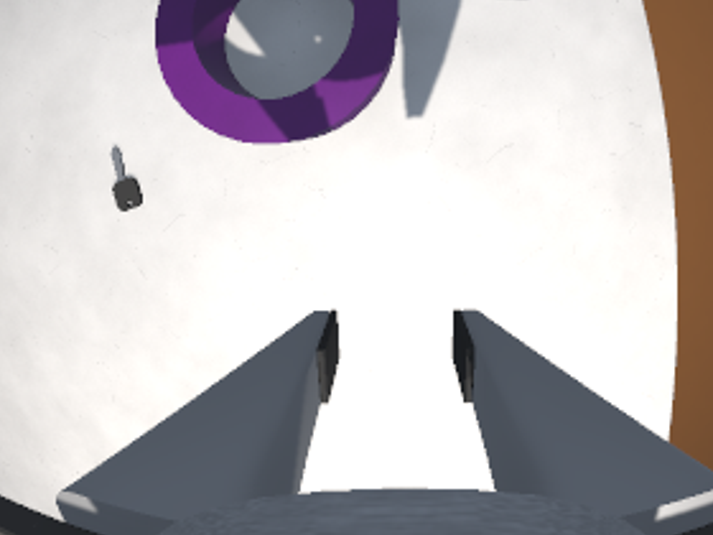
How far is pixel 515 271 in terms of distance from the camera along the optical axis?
255 mm

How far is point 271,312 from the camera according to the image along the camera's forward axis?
0.271m

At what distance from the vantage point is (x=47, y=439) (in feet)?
1.067

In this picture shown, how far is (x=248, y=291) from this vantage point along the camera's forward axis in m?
0.268

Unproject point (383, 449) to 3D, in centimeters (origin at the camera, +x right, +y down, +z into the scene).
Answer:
(1.6, 12.4, 29.7)

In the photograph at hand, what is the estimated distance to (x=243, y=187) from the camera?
250 millimetres

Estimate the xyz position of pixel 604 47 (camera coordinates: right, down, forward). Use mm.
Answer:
(142, -123, 213)

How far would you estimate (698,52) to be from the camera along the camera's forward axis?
3.037 feet

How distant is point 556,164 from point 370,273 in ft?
0.402

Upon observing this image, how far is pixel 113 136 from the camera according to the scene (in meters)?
0.246

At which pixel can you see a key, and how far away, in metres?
[126,184], 0.250 metres

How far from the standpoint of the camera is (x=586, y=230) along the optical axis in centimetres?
24.5
